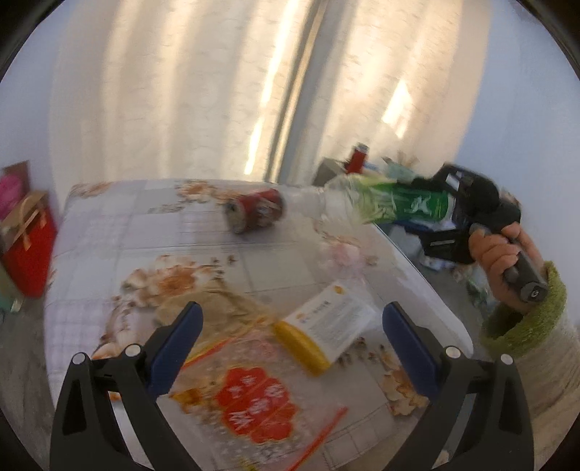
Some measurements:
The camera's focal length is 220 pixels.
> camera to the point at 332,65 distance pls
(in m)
That's 0.789 m.
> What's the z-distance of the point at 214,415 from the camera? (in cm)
About 13.0 cm.
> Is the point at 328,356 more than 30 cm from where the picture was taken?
no
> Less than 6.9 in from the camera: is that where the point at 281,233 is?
no
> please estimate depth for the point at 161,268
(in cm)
I'd estimate 27.4 cm.
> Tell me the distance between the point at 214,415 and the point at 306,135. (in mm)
About 1110 mm.
